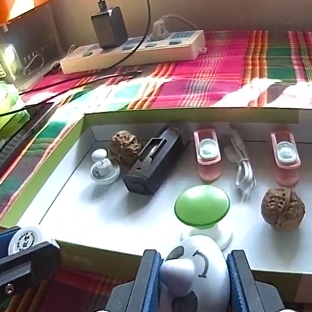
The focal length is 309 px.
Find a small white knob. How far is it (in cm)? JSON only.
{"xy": [105, 168], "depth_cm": 24.7}
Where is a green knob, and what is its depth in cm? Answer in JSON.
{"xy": [203, 209], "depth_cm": 17.9}
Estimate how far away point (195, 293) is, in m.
0.106
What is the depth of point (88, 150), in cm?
29.8
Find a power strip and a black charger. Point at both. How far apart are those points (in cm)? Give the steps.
Power strip: pixel (138, 48), depth ~ 44.8 cm
Black charger: pixel (155, 161), depth ~ 23.8 cm
Difference across the image ~ 20.0 cm
Depth difference = 44.8 - 23.8 = 21.0 cm
Distance = sqrt(difference across the image**2 + depth difference**2) = sqrt(20.0**2 + 21.0**2) = 29.0 cm
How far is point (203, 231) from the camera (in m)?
0.192
